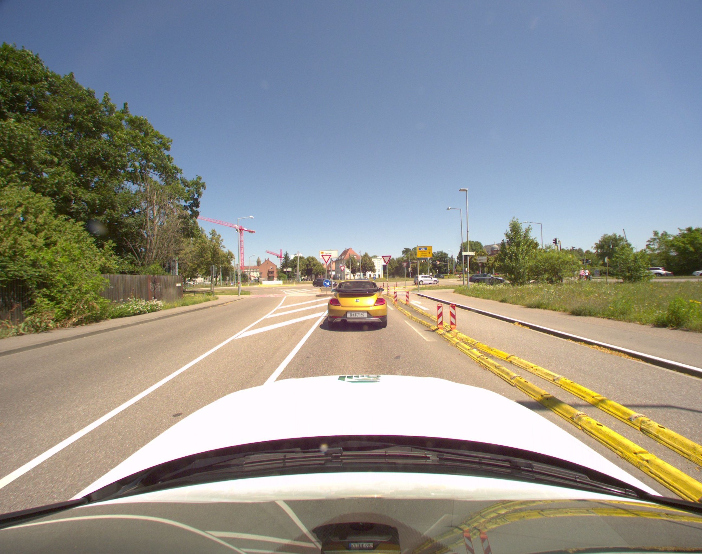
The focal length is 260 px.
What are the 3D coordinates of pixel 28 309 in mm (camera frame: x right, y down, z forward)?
(-11344, 1159, 9091)

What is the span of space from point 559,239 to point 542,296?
34.0 meters

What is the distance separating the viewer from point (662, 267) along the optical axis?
131 ft

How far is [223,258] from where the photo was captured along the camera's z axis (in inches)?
1415

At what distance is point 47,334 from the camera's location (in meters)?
8.34

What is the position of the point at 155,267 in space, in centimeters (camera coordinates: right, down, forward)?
(-1170, -47, 1532)

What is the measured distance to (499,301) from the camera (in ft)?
42.9

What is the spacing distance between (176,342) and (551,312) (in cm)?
1178

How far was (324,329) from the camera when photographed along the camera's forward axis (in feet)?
25.0

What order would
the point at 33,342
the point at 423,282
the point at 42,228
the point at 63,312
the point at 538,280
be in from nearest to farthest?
the point at 33,342, the point at 63,312, the point at 42,228, the point at 538,280, the point at 423,282

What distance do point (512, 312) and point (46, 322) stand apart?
16.4 metres

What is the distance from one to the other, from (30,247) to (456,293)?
22198mm

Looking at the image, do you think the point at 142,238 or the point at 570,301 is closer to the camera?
the point at 570,301

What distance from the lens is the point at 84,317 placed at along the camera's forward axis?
383 inches

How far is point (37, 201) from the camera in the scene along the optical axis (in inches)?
447

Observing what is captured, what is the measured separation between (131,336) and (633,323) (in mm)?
14233

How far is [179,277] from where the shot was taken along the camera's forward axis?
59.8 feet

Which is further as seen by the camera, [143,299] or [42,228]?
[143,299]

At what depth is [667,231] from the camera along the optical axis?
4597 centimetres

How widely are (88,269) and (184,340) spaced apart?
1007cm

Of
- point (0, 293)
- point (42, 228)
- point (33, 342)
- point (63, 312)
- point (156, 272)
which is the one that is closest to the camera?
point (33, 342)

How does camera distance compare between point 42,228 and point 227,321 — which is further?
point 42,228

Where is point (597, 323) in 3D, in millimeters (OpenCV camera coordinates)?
(6597, 1292, 7175)
